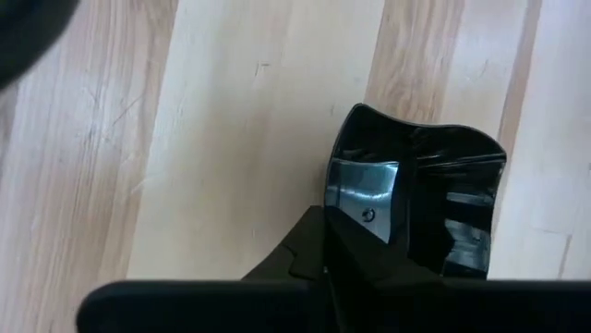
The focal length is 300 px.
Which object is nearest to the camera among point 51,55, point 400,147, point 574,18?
point 51,55

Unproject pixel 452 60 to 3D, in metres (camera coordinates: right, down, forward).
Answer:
(0.082, -0.057, 0.156)

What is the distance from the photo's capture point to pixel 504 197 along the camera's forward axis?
0.18 meters

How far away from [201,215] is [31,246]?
58mm

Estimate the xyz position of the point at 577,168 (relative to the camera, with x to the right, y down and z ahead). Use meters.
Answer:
(0.187, 0.000, 0.197)

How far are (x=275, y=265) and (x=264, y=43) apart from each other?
3.76 inches

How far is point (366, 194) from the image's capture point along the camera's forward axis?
0.13 m

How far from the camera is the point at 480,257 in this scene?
13.0 centimetres

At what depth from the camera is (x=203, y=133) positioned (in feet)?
0.39

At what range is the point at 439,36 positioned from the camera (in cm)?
15.2

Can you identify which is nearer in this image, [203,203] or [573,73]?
[203,203]

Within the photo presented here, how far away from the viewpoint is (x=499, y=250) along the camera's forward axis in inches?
7.16

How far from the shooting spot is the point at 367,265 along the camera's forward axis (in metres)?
0.06

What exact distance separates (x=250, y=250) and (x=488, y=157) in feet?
0.36

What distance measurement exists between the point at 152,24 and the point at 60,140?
0.05m

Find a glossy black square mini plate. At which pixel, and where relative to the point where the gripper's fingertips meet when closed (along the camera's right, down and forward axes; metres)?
(420, 208), offset (0.045, -0.001, 0.025)

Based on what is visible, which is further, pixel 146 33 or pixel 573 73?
pixel 573 73

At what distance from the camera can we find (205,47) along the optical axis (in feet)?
0.38
